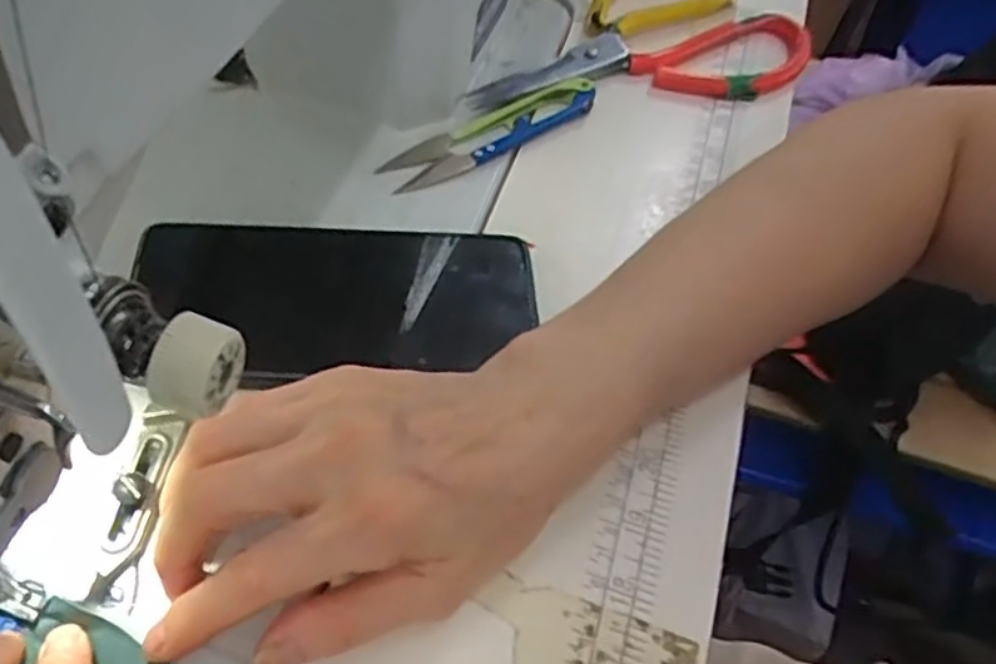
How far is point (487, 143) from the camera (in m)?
0.388
